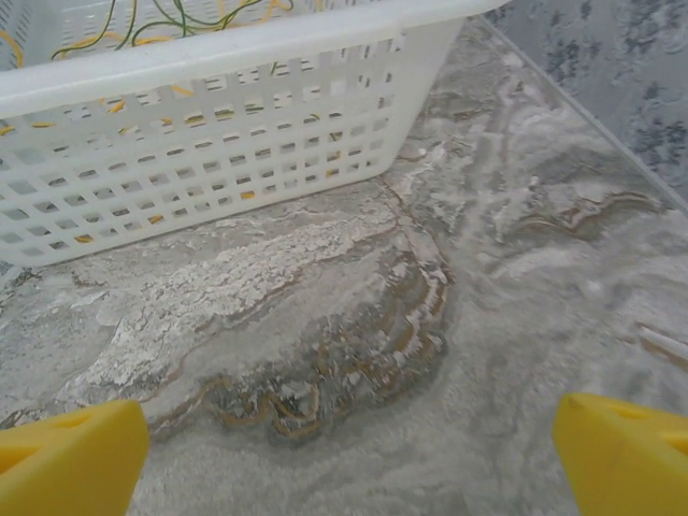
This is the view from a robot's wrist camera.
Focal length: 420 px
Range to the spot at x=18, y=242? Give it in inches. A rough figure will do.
~7 inches

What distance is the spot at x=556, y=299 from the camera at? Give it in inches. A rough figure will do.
~7 inches

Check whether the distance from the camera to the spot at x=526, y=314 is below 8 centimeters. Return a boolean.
false

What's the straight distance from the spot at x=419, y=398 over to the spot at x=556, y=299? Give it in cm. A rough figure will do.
~8 centimeters

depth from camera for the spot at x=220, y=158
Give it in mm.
~164 millimeters

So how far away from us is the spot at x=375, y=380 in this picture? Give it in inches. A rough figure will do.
~6 inches

